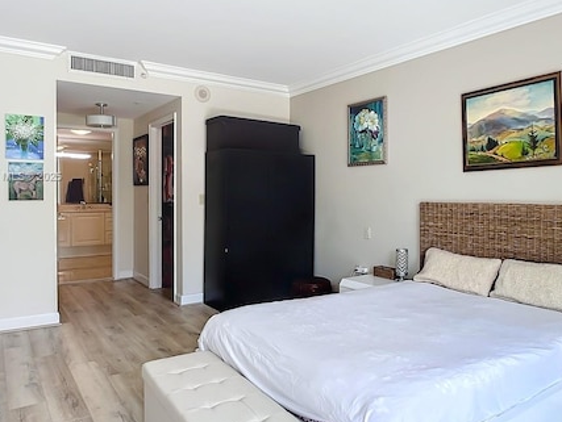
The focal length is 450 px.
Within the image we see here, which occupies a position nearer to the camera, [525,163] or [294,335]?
[294,335]

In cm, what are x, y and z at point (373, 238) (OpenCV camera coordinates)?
(94, 27, 455)

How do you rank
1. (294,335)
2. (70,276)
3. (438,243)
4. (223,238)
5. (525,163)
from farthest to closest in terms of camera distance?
(70,276), (223,238), (438,243), (525,163), (294,335)

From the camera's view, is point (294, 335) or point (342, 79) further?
point (342, 79)

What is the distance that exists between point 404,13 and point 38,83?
3363 millimetres

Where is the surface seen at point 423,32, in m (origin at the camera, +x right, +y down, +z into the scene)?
(1.21, -1.52, 3.65)

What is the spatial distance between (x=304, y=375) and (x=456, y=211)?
2.29 meters

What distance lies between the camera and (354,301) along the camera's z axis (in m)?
3.01

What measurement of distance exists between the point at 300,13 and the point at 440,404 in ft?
9.07

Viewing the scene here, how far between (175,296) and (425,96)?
11.5 ft

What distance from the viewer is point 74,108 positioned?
6003 millimetres

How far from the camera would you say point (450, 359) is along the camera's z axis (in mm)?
1977

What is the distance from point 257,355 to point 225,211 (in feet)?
8.52

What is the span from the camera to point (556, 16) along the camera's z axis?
293cm

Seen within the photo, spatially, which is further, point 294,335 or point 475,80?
point 475,80

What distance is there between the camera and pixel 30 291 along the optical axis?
438 cm

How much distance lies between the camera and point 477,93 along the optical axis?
345 centimetres

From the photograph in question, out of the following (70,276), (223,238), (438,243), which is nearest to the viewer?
(438,243)

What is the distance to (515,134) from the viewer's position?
3231 mm

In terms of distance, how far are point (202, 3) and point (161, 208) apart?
3.40 metres

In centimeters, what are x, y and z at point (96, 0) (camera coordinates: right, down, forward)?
(-128, -148, 315)

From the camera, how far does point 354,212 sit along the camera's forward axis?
4776 millimetres

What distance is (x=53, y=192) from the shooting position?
4.43 metres
